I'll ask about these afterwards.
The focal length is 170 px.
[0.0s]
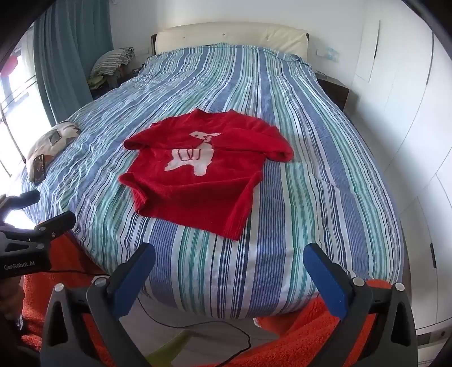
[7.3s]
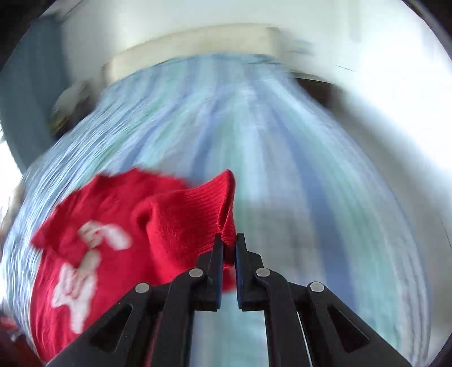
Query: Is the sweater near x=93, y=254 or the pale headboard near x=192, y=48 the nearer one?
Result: The sweater is the nearer one.
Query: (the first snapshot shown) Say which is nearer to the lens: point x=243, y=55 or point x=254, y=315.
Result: Point x=254, y=315, by the look of it.
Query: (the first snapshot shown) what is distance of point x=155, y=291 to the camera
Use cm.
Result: Around 30.8 cm.
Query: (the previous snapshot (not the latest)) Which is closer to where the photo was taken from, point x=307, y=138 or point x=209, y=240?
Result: Closer: point x=209, y=240
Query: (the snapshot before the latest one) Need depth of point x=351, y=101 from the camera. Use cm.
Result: 138.9 cm, roughly.
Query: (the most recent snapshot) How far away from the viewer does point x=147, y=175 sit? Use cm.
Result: I'd say 31.0 cm.
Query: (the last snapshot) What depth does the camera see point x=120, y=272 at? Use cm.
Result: Somewhere near 19.7 cm.
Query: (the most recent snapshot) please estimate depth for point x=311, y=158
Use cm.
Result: Somewhere near 31.1 cm.
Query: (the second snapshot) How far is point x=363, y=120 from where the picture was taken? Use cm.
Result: About 91.6 cm from the camera.
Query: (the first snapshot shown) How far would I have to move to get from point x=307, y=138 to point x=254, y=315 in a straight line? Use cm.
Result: About 50.6 cm apart.
